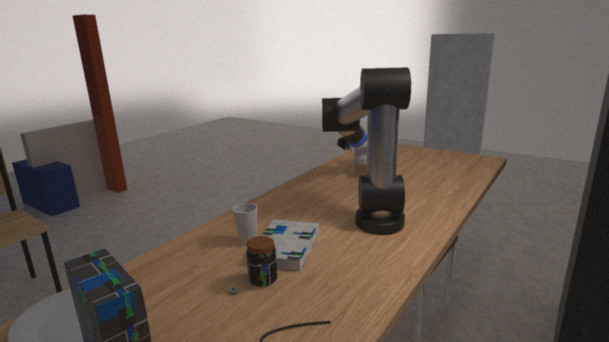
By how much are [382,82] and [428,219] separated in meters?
0.444

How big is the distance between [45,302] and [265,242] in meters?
0.466

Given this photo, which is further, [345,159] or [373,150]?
[345,159]

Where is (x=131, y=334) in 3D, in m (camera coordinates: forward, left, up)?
(0.571, 0.242, -0.230)

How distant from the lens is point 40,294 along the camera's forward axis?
2.365 m

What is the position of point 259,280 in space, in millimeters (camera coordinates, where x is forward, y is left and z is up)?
(890, 97, -240)

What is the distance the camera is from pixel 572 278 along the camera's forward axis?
1336mm

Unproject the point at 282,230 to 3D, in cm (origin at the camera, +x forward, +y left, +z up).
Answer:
(109.1, 5.9, -15.9)

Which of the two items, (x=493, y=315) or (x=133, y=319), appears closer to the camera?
(x=133, y=319)

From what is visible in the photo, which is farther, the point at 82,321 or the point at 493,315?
the point at 493,315

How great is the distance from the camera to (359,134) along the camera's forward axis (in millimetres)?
1367

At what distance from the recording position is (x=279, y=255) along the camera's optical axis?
97.0cm

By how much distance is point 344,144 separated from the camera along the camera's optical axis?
1.503m

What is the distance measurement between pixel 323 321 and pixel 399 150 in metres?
1.207

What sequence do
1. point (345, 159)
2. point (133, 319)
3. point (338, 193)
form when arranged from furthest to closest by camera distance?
point (345, 159)
point (338, 193)
point (133, 319)

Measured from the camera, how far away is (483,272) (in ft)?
8.045

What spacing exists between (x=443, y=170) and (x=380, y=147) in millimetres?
636

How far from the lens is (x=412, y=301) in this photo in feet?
7.255

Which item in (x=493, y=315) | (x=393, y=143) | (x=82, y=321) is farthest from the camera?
(x=493, y=315)

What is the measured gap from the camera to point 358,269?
3.133 ft

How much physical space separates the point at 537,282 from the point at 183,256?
7.040 feet

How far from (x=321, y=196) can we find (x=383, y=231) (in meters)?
0.326

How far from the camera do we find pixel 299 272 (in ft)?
3.121
